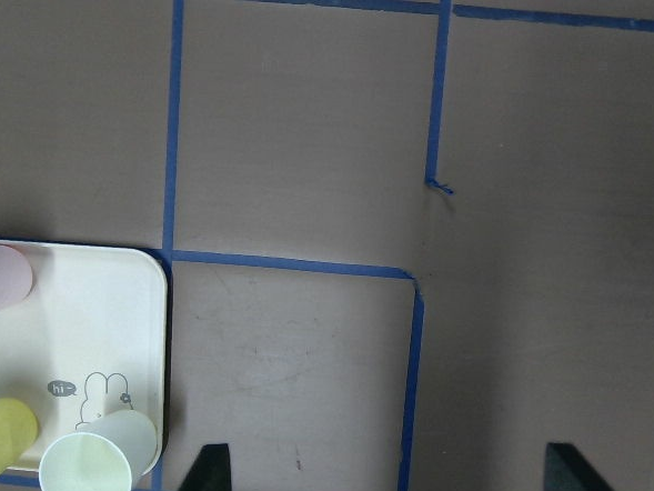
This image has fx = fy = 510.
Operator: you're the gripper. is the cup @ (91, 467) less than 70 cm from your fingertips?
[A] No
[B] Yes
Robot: B
